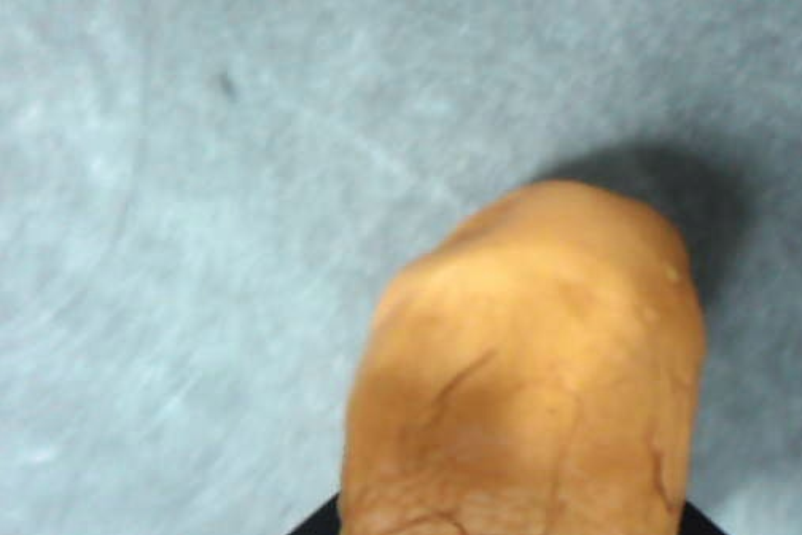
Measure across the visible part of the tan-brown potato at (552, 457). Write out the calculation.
Actual size ≈ 4.3 cm
Endpoints: (348, 430), (685, 475)
Size in the image = √((685 - 348)² + (475 - 430)²) = 340 px
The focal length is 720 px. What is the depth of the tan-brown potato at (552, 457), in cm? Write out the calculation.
Distance = focal length · actual size / size in the image = 720 · 4.3 / 340 = 9.1 cm
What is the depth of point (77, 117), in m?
0.14
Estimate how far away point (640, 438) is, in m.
0.09
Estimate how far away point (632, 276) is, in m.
0.09
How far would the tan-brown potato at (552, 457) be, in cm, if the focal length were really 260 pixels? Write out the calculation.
Distance = focal length · actual size / size in the image = 260 · 4.3 / 340 = 3.3 cm
